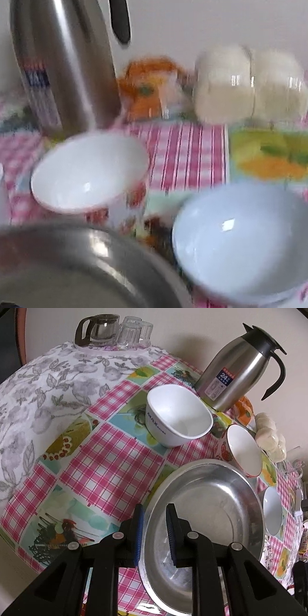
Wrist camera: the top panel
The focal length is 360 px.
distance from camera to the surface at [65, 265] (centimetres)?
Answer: 25.9 cm
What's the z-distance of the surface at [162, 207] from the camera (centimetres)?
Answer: 35.3 cm
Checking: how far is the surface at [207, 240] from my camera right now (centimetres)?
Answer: 28.0 cm
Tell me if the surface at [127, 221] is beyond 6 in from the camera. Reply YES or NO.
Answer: YES
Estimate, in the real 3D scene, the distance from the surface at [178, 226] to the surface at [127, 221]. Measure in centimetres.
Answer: 6.1 cm
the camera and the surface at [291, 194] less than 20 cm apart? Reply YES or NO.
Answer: NO
